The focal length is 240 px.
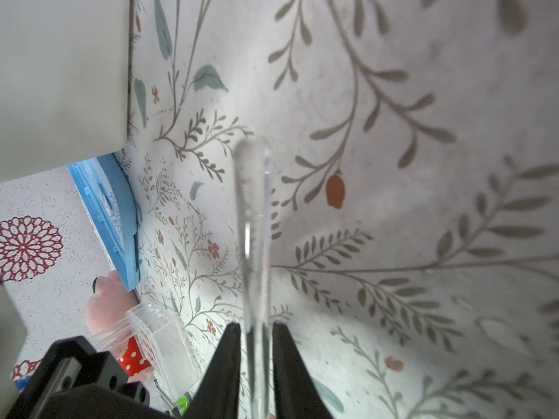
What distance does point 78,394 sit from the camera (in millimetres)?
94

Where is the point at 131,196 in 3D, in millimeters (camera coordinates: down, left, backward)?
(-13, 164, -242)

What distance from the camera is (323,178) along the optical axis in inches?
3.25

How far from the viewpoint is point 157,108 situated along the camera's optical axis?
14.6cm

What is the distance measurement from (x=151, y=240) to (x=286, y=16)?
248mm

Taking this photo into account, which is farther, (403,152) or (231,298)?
(231,298)

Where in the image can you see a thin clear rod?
[252, 218]

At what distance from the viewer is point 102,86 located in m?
0.147

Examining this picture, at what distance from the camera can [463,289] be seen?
6.6 cm

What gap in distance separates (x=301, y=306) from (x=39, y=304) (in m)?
0.827

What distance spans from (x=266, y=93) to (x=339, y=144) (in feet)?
0.113

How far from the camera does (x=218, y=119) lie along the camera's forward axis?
0.359ft

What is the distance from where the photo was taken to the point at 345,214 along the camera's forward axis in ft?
0.267

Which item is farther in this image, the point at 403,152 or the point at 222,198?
the point at 222,198

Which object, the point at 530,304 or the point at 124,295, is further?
the point at 124,295

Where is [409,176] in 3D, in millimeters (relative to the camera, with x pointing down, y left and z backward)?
(-8, -34, -65)

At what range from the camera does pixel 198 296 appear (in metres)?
0.202

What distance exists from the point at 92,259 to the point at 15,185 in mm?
290
